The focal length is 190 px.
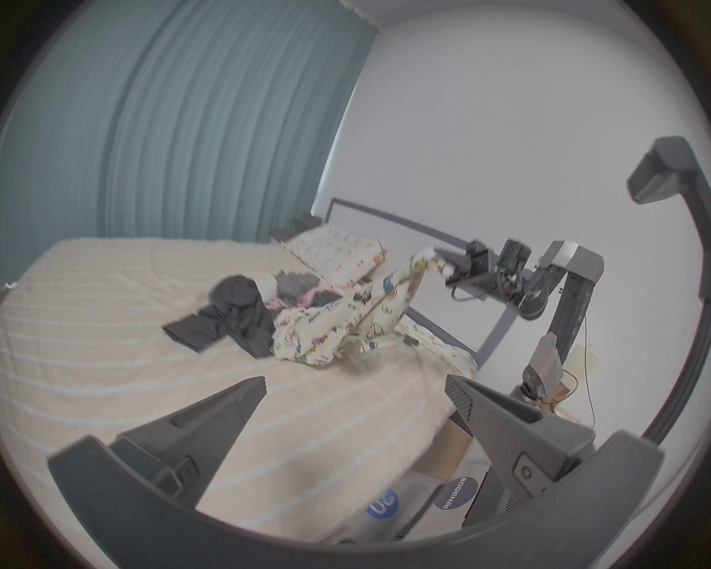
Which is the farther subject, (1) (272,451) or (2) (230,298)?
(2) (230,298)

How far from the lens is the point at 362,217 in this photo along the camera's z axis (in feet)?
4.137

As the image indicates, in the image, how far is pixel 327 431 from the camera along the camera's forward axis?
339 mm

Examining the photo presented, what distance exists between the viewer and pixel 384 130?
113.0cm

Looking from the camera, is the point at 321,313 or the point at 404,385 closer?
the point at 321,313

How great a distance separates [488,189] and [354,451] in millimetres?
1076

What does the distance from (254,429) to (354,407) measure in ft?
0.764

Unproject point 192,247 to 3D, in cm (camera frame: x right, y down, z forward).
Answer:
(-93.7, -21.4, 89.6)

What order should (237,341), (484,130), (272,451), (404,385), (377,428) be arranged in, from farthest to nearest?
1. (484,130)
2. (404,385)
3. (237,341)
4. (377,428)
5. (272,451)

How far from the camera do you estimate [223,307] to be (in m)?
0.478

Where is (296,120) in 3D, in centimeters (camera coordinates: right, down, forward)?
(-47.8, -135.1, 124.1)

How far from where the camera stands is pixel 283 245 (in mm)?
1376

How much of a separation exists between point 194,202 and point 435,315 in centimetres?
173.8

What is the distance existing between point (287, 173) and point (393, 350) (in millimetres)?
1629

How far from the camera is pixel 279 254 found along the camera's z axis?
1.207 meters

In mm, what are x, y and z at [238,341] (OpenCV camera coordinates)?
(-312, 155, 457)

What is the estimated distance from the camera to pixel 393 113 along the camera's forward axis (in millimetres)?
1062

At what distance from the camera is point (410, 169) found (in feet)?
3.318

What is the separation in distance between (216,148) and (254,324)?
1369mm

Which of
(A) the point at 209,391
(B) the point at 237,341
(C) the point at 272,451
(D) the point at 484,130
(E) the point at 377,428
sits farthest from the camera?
(D) the point at 484,130

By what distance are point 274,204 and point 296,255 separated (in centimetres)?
69.4

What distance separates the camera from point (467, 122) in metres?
0.736

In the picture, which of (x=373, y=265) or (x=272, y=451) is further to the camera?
(x=373, y=265)
